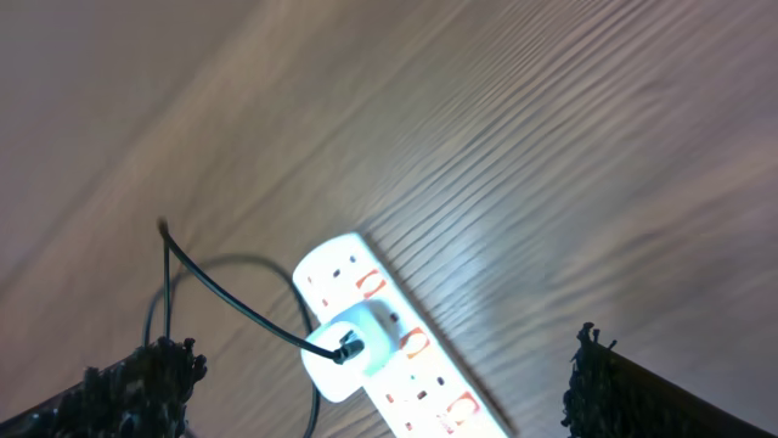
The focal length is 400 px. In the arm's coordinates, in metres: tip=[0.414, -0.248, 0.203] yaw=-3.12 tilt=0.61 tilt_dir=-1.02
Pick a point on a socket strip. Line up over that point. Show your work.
Socket strip: pixel (430, 403)
Where the gripper would land: (482, 288)
Gap right in the image ~ -0.033 m
Gap up in the image ~ -0.078 m
Image right, in the arm's axes = (cos(yaw), sin(yaw)) = (cos(-3.12), sin(-3.12)) = (-1.000, -0.022)
Image up, in the arm's axes = (-sin(yaw), cos(yaw)) = (0.022, -1.000)
Move = gap right * image right + gap up * image up = -0.033 * (-1.000, -0.022) + (-0.078) * (0.022, -1.000) = (0.031, 0.079) m
Target = tip + move = (0.414, -0.248) + (0.031, 0.079) = (0.445, -0.169) m
Distance to move = sqrt(0.031**2 + 0.079**2) = 0.085 m
Lined up to begin with (within 0.02 m)? 0.085 >= 0.02, so no
